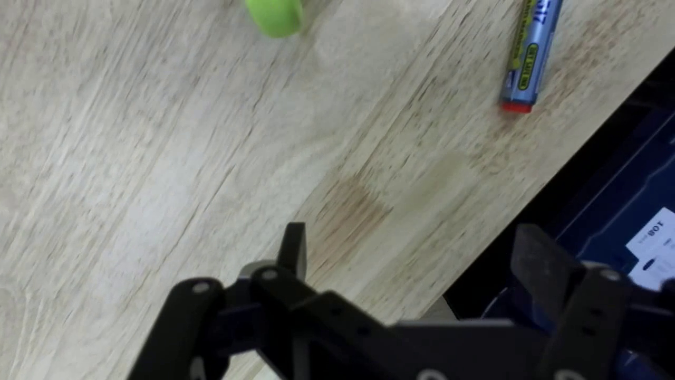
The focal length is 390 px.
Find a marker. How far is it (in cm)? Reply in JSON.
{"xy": [530, 53], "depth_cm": 21.3}
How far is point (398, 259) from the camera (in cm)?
27.4
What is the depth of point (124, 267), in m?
0.277
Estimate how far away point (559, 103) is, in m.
0.239
